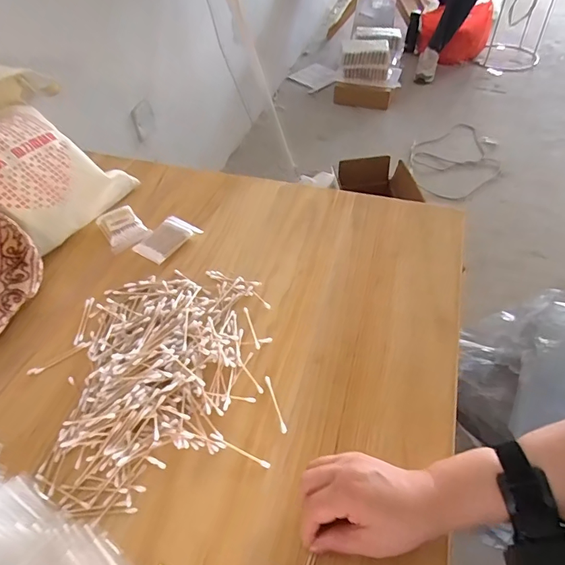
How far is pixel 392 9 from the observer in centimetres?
200.9

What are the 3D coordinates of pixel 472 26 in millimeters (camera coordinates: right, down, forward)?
(953, -1285, 2168)

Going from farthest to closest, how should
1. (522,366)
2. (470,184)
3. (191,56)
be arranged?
(470,184) → (191,56) → (522,366)

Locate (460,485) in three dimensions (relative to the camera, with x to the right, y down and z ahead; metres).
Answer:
(0.148, 0.169, 0.361)

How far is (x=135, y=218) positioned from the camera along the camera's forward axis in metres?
0.687

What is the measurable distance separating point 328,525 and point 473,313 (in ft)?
3.616

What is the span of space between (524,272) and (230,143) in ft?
3.380

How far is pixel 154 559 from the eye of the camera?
39.5cm

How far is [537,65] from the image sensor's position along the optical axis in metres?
2.002

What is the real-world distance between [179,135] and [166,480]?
127.5cm

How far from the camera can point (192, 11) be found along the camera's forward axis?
1161mm

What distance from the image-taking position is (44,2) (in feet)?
3.906

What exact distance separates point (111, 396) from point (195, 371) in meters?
0.095

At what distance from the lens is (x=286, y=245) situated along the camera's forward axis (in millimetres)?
665

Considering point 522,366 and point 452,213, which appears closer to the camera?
point 452,213

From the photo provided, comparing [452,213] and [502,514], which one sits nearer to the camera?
[502,514]

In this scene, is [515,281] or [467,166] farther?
[467,166]

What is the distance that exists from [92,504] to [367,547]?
0.874ft

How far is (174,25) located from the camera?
119.5 cm

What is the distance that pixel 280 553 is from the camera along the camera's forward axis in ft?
1.318

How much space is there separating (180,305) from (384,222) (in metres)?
0.345

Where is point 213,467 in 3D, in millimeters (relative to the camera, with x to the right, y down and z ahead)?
(-72, 192, 449)

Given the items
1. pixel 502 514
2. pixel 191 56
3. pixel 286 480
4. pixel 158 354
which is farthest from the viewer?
pixel 191 56
